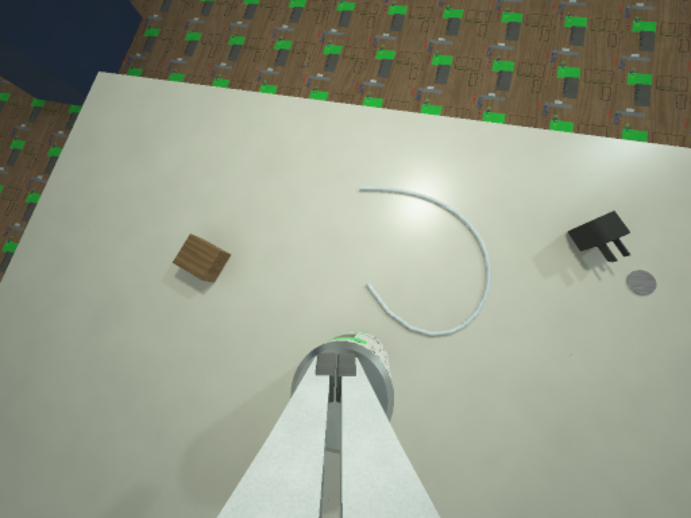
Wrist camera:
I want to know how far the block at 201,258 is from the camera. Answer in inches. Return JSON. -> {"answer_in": 12.0}
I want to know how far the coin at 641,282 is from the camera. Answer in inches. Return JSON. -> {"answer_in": 10.4}
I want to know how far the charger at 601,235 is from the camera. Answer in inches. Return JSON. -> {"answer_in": 9.7}
